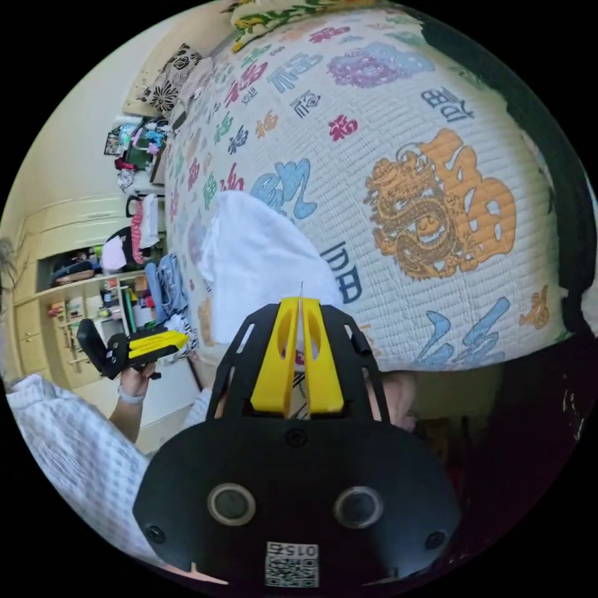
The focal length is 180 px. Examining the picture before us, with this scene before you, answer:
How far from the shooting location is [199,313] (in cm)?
55.5

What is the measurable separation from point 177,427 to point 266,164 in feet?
9.073

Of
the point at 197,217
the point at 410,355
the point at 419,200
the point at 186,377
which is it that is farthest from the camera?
the point at 186,377

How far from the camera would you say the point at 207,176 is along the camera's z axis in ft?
1.253

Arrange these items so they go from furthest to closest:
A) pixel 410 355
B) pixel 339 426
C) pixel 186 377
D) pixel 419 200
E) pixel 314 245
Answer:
pixel 186 377 > pixel 314 245 > pixel 410 355 > pixel 419 200 > pixel 339 426

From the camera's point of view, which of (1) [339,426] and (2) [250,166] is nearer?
(1) [339,426]

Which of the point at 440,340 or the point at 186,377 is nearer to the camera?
the point at 440,340

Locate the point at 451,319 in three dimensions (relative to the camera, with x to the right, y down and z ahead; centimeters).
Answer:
(16.1, 1.8, 14.2)

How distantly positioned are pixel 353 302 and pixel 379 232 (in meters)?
0.088

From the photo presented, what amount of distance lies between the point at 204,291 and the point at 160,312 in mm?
265

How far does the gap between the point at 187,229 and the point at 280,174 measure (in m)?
0.471

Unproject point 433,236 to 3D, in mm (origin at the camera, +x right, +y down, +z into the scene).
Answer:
(137, -67, 139)

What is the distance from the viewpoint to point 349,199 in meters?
0.188

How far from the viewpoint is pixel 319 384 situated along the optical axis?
0.065 meters

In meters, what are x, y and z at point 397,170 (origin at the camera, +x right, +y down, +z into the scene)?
(0.110, -0.146, 0.141)

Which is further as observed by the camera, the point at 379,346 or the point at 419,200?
the point at 379,346

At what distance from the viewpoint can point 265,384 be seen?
0.215 feet

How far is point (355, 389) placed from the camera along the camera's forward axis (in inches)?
2.45

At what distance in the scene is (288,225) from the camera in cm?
24.1

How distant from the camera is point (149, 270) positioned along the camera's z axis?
56.2 centimetres

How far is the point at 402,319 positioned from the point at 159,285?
2.558 ft

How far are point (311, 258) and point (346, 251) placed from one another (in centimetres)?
4.9

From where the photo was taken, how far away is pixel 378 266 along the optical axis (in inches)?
7.21
